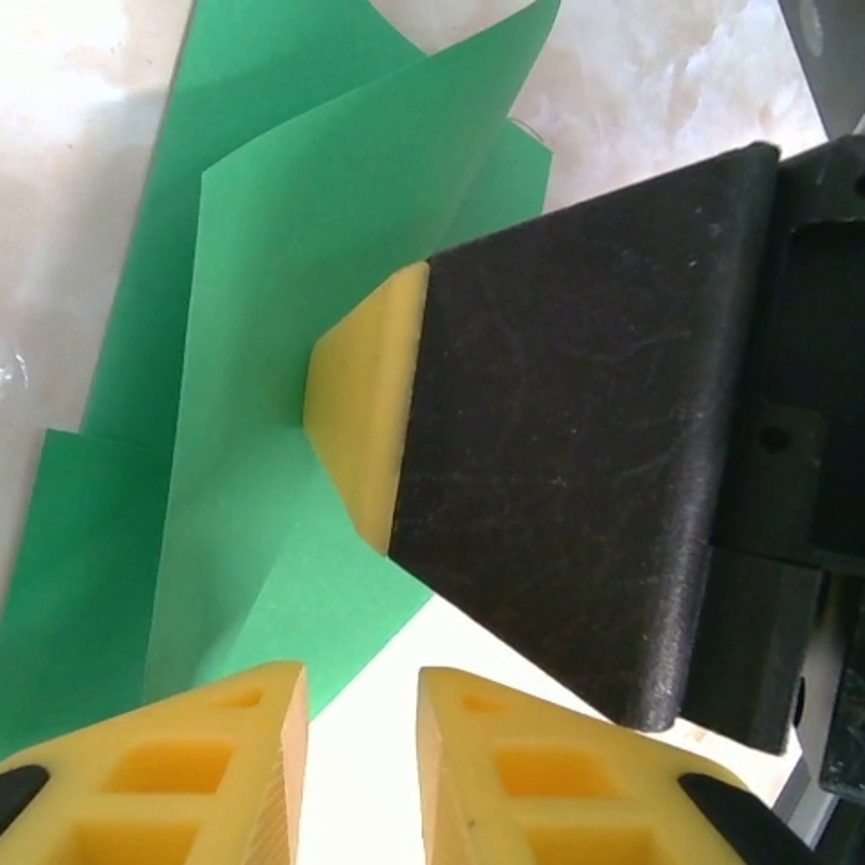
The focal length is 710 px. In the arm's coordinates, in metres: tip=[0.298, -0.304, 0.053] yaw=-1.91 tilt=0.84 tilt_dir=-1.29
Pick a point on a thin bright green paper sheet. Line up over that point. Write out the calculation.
Thin bright green paper sheet: at (325, 157)
Spot straight below the gripper: (219, 636)
Gap right in the image ~ 0.020 m
Gap up in the image ~ 0.085 m
Image right, in the arm's axes = (cos(yaw), sin(yaw)) = (cos(-1.91), sin(-1.91)) = (-0.333, -0.943)
Image up, in the arm's axes = (-sin(yaw), cos(yaw)) = (0.943, -0.333)
Move = gap right * image right + gap up * image up = 0.020 * (-0.333, -0.943) + 0.085 * (0.943, -0.333) = (0.073, -0.047) m
Goal = tip + move = (0.298, -0.304) + (0.073, -0.047) = (0.371, -0.351) m
Distance to move = sqrt(0.073**2 + (-0.047)**2) = 0.087 m
Already lined up (within 0.02 m)? 0.087 >= 0.02, so no
